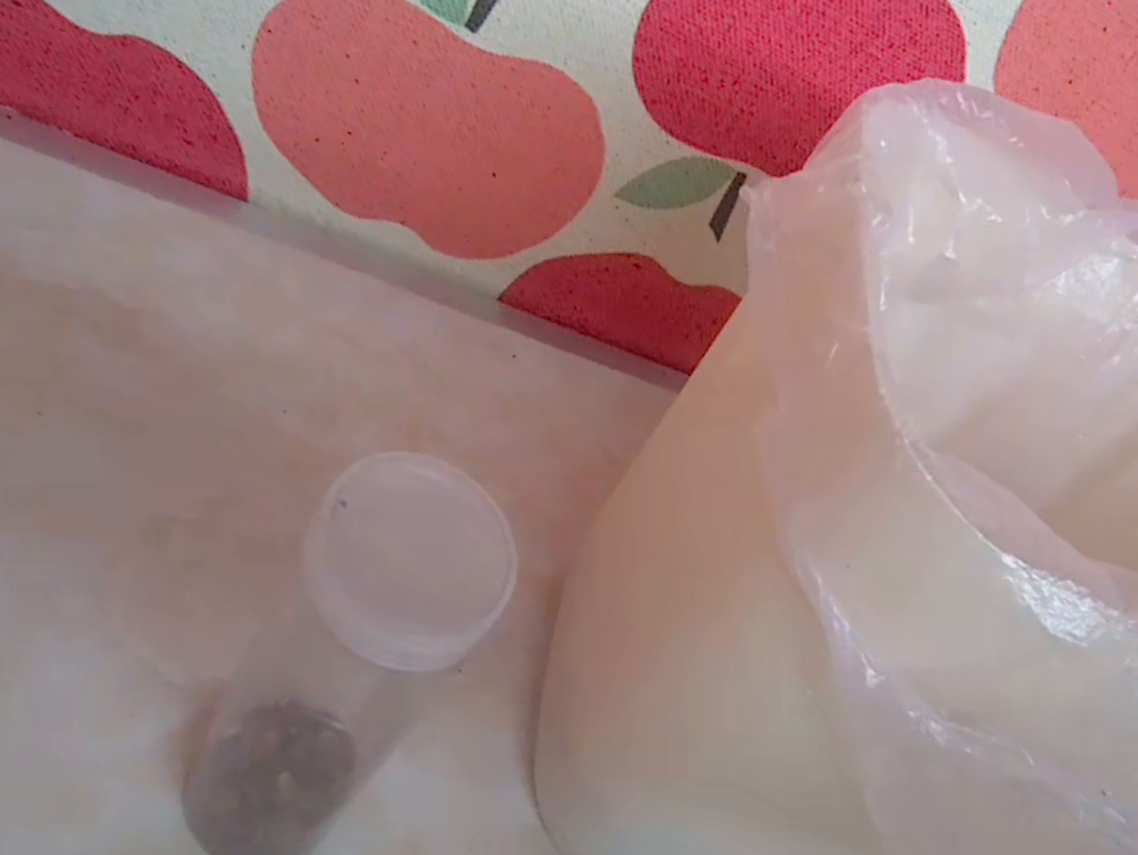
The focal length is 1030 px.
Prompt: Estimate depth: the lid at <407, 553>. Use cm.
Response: 26.9

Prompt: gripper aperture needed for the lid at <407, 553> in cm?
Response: 5.4

